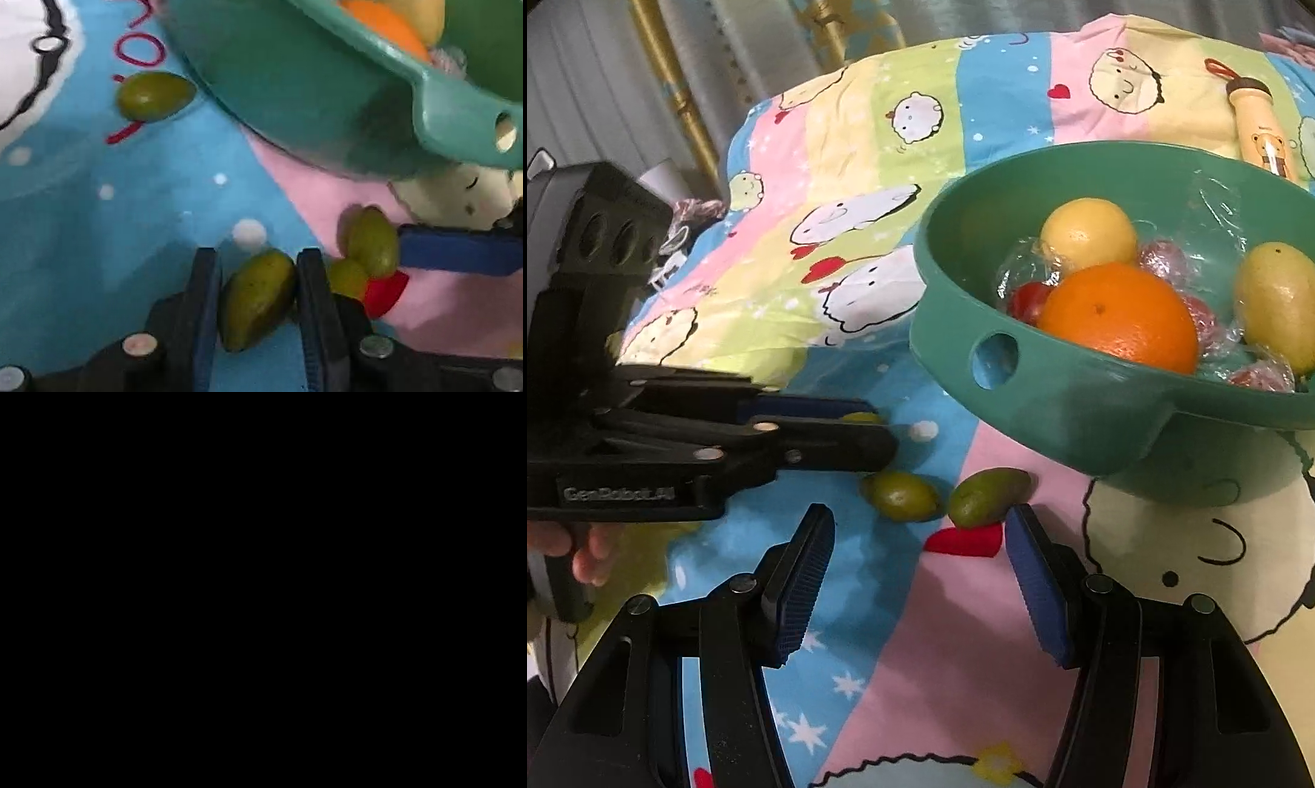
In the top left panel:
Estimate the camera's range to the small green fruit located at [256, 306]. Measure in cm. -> approximately 10.9 centimetres
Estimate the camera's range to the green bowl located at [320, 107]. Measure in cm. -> approximately 13.9 centimetres
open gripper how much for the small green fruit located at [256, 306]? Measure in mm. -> approximately 18 millimetres
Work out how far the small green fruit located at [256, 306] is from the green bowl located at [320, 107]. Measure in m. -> approximately 0.065 metres
